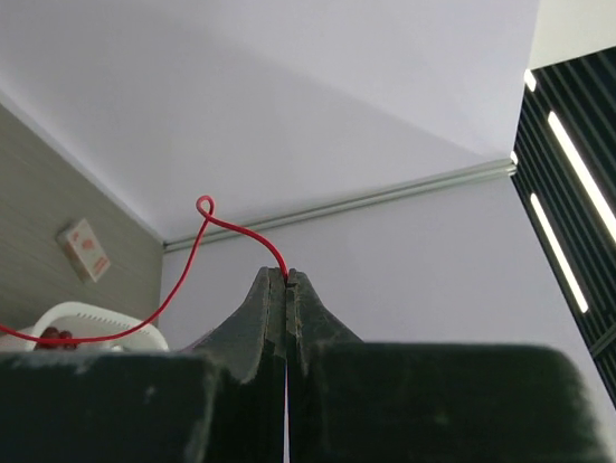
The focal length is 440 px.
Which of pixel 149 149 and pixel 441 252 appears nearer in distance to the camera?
pixel 149 149

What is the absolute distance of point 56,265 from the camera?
785mm

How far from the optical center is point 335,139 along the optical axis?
3.147 ft

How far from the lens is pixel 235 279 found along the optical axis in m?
1.150

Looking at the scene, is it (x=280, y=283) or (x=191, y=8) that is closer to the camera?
(x=280, y=283)

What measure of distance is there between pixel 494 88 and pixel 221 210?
693mm

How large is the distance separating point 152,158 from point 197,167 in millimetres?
99

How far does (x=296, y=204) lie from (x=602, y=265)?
282.8 centimetres

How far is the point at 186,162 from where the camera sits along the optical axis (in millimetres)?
973

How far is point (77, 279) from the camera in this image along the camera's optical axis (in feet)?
2.727

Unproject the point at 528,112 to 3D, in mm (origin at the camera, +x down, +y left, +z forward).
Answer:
(-973, -1799, 3615)

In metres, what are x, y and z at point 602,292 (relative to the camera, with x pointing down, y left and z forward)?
(0.431, -2.077, 3.138)

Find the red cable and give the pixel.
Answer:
(204, 208)

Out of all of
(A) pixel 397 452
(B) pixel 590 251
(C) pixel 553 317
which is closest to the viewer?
(A) pixel 397 452

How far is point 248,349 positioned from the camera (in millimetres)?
83

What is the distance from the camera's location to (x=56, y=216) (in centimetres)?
81.3

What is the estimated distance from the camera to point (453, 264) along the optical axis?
1.013 meters

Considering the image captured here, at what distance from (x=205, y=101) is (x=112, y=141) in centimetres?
22.5
